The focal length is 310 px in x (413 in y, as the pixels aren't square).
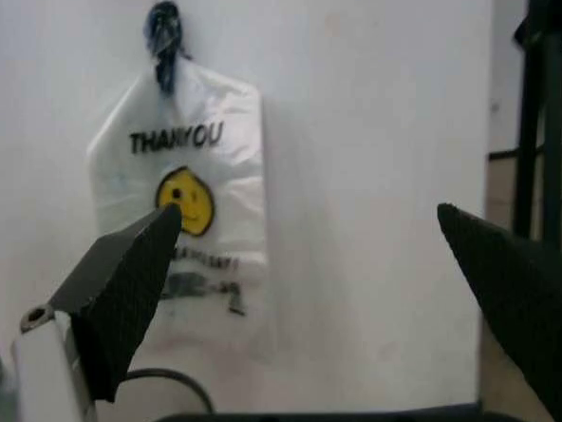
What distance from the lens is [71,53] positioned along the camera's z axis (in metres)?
0.480

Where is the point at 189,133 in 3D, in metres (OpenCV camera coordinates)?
(-0.135, -0.085, 0.450)

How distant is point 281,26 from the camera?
483 mm

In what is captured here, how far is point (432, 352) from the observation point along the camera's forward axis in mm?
590

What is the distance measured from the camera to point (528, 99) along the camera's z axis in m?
0.843

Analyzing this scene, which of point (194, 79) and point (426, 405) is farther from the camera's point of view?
point (426, 405)

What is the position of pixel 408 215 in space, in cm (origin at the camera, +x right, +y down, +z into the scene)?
(22.4, 0.6, 54.2)

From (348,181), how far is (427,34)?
21.4cm

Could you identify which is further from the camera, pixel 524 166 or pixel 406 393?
pixel 524 166

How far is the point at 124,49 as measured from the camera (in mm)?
482

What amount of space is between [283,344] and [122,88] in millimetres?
434

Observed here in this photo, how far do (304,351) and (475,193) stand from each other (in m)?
0.371

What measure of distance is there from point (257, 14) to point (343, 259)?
33.9 cm

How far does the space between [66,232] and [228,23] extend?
38.8cm

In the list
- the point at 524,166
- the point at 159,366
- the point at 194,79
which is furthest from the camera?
the point at 524,166

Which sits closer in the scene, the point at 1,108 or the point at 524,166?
the point at 1,108

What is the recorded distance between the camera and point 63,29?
473 millimetres

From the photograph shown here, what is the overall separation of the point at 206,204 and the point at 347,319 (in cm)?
30.3

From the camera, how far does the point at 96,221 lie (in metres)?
0.529

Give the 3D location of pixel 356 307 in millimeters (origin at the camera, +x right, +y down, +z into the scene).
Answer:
(139, 133, 569)

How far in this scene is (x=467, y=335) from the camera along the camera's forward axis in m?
0.587

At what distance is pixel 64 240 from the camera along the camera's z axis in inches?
20.99

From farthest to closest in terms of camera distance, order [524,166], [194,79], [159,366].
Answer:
[524,166] → [159,366] → [194,79]
